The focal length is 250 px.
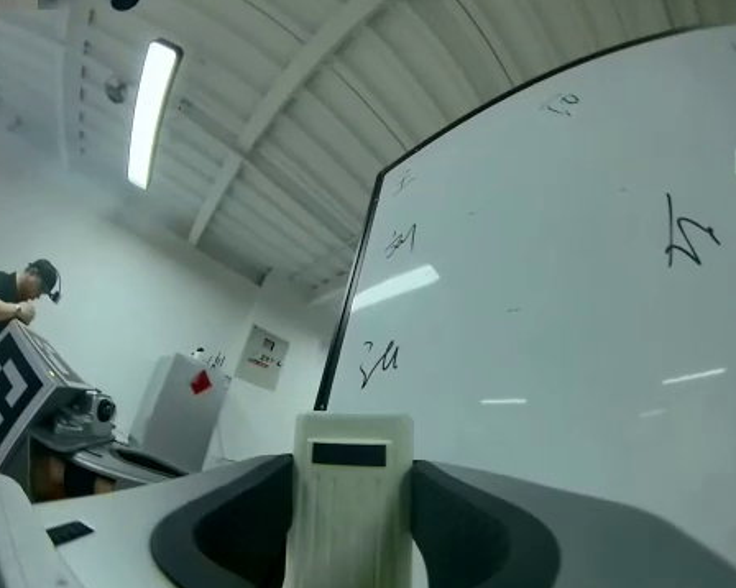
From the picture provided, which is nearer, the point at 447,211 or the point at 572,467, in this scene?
the point at 572,467

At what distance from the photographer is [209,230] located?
2.575m

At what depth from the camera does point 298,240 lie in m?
2.591

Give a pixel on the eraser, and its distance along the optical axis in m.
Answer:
[352,537], 0.065 m

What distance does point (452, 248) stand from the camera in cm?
23.7

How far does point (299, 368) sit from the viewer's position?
2.893 metres

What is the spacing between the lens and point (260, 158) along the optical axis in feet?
5.924

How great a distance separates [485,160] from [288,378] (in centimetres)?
292.1

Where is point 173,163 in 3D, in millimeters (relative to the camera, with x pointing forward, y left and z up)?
(1850, 1729, 1269)

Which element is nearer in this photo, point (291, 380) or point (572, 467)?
point (572, 467)

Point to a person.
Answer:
(7, 309)

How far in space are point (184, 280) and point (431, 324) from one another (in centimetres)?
293.4

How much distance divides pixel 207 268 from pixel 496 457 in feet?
10.243

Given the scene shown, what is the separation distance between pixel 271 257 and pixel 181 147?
58.60 inches

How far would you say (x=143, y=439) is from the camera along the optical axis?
115.7cm

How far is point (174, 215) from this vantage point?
7.912 ft

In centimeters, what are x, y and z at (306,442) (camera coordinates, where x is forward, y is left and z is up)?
(8.4, 2.4, -5.8)

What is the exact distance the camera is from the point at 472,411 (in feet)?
0.455

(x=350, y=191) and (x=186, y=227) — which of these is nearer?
(x=350, y=191)
